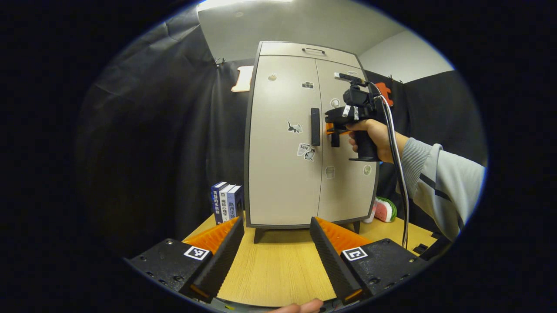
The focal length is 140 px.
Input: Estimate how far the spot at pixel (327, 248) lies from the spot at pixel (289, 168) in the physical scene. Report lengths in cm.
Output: 37.1 centimeters
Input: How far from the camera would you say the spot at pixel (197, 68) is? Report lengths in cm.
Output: 55.8 centimeters
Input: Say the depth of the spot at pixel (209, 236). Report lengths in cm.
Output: 9.4 centimeters
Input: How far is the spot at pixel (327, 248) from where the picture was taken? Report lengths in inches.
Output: 3.3 inches
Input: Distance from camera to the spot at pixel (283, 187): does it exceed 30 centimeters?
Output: Yes
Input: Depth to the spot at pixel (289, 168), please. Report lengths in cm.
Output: 45.1 centimeters
